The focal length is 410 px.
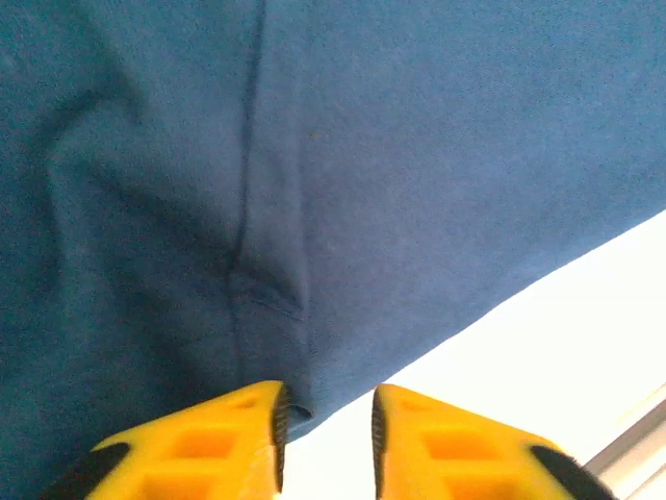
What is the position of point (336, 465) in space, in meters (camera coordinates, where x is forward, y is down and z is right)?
(0.141, 0.073, 0.004)

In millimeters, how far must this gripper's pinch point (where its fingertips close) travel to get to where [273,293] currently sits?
32

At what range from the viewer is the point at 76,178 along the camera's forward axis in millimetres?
88

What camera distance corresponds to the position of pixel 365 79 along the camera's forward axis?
113mm

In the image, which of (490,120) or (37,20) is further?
(490,120)

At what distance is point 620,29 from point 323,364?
0.521 feet

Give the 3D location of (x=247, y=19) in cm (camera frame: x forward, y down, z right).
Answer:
(9.8, -5.6, -1.9)

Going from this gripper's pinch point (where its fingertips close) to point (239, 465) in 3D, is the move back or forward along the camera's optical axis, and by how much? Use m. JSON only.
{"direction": "back", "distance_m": 0.035}

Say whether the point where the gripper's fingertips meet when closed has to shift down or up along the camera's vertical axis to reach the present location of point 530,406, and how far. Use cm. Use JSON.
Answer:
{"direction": "down", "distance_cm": 3.1}

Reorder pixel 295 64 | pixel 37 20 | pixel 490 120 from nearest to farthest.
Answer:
pixel 37 20
pixel 295 64
pixel 490 120

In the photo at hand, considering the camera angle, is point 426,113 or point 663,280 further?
point 663,280

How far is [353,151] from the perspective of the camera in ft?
0.37

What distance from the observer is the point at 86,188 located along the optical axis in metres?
0.09

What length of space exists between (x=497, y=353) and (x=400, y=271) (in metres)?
0.06

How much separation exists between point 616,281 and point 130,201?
0.630ft

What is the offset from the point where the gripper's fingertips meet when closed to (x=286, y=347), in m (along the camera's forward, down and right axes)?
(0.020, -0.008, -0.012)

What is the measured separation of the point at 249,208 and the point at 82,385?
0.194 ft

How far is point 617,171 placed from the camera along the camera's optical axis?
157mm

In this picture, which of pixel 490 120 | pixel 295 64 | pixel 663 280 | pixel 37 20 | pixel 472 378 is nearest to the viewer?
pixel 37 20

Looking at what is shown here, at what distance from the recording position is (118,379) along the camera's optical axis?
0.333 ft

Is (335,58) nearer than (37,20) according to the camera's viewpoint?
No

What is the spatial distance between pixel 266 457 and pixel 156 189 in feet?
0.20

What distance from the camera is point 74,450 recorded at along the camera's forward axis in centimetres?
10.0

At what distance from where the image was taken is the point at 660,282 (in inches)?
7.41

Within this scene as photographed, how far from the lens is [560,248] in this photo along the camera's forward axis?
0.497 ft

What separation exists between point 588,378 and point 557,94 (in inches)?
4.95

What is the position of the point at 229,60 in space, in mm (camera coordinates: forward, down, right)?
(99, -47, -24)
